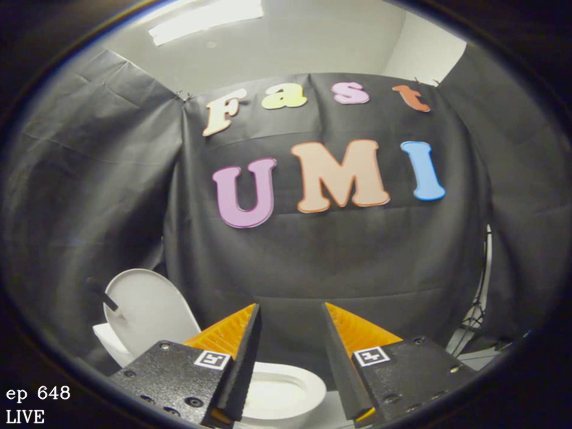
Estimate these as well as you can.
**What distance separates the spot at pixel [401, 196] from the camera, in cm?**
61.4

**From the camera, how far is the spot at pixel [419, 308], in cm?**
52.4

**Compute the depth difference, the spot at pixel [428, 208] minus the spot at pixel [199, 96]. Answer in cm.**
-34.2

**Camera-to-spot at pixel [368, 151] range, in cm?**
66.4

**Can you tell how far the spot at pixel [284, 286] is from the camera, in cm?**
65.5

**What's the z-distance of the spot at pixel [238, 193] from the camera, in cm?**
75.3

